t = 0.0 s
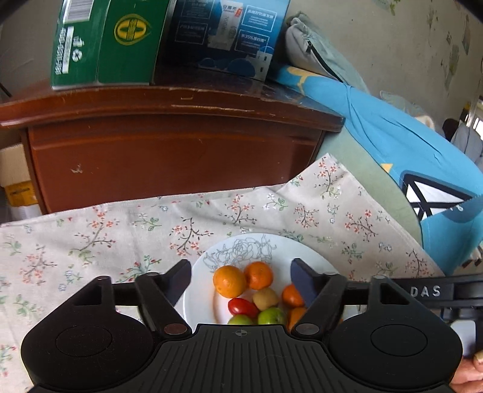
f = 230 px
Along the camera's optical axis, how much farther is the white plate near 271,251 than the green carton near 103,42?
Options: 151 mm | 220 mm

151 mm

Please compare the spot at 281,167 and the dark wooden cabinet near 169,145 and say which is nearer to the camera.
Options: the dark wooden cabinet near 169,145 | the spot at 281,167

the dark wooden cabinet near 169,145

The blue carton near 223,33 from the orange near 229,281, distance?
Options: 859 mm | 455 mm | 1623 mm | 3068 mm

455 mm

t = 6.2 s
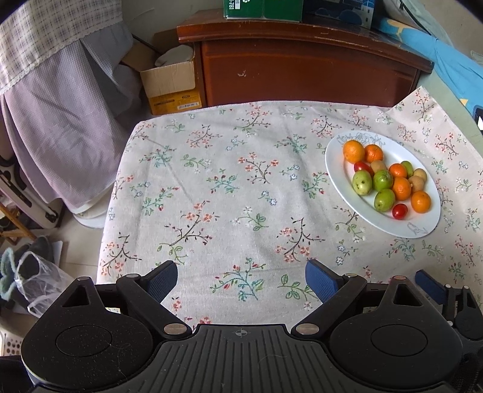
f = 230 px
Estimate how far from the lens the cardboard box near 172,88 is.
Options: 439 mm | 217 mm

439 mm

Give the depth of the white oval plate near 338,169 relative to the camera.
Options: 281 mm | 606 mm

281 mm

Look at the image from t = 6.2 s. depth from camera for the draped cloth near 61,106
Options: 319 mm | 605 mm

319 mm

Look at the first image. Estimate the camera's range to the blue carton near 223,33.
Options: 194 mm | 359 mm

359 mm

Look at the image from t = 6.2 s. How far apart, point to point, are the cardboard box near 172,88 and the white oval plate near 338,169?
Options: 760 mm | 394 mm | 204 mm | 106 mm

394 mm

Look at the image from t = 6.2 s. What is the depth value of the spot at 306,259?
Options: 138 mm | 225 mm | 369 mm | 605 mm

225 mm

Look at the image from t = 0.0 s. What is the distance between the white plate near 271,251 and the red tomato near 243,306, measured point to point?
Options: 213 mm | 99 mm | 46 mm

99 mm

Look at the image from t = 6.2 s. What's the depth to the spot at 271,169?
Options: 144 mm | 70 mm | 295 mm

295 mm

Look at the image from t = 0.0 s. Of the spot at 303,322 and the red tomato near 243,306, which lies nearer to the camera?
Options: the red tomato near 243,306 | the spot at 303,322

the spot at 303,322

